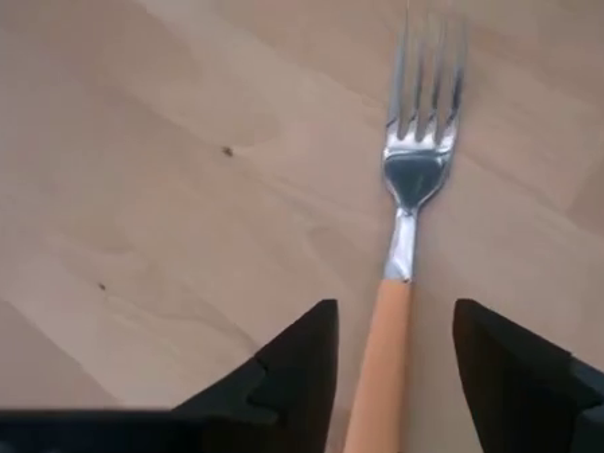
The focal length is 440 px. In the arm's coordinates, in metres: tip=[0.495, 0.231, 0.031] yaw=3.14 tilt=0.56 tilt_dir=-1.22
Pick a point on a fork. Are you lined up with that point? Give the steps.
Fork: pixel (396, 242)
Spot straight below the gripper: (416, 315)
Offset right in the picture: about -0.006 m
Offset up in the picture: about 0.025 m
Picture right, in the arm's axes = (cos(yaw), sin(yaw)) = (cos(3.14), sin(3.14)) = (-1.000, 0.002)
Picture up, in the arm's axes = (-sin(yaw), cos(yaw)) = (-0.002, -1.000)
Move = offset right * picture right + offset up * picture up = -0.006 * (-1.000, 0.002) + 0.025 * (-0.002, -1.000) = (0.006, -0.025) m
New position = tip + move = (0.495, 0.231) + (0.006, -0.025) = (0.501, 0.206) m
Distance to move = sqrt(0.006^2 + (-0.025)^2) = 0.026 m
Lined up (within 0.02 m)? 0.026 >= 0.02, so no
